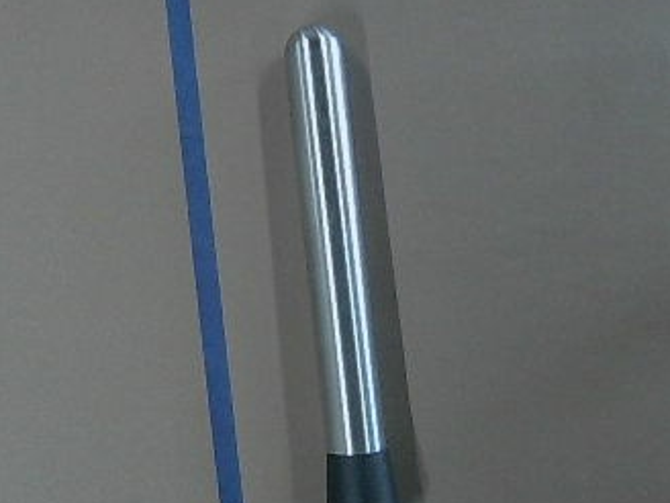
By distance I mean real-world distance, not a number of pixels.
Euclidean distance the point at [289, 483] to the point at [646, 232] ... 18.4 cm
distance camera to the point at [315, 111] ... 38.8 cm
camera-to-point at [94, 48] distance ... 39.5 cm
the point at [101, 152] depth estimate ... 39.3 cm
